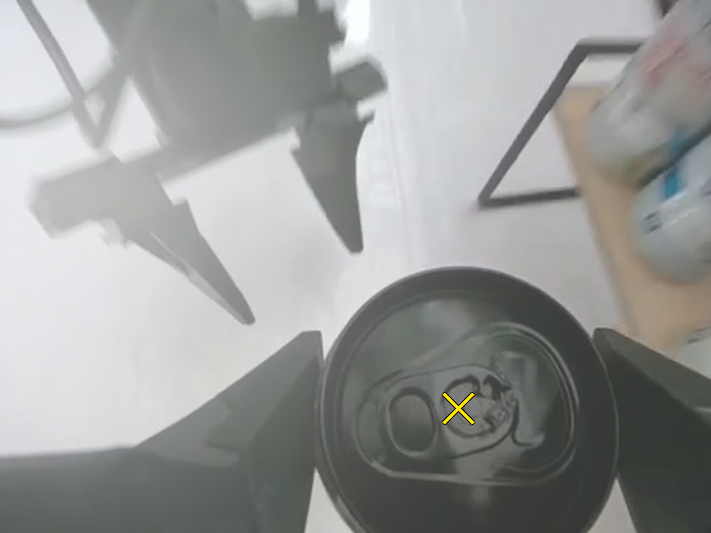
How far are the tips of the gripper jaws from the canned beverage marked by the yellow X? approx. 19 mm
